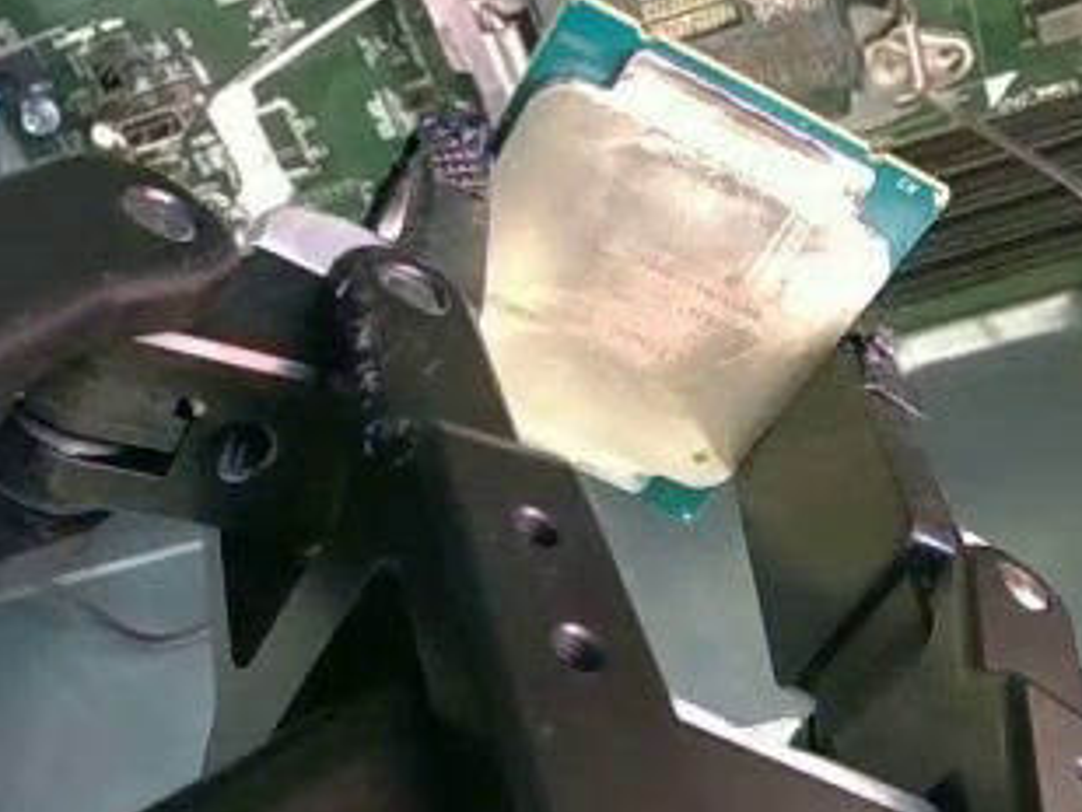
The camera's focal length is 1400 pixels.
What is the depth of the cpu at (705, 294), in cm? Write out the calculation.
True span ~ 4.1 cm
Edge pixels: (487, 178), (824, 358)
Span in pixels = sqrt((824 - 487)**2 + (358 - 178)**2) = 382 px
Distance from the camera = focal length * true span / span in pixels = 1400 * 4.1 / 382 = 15.0 cm
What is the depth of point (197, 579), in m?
0.34
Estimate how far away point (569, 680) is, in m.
0.08
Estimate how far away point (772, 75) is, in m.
0.28
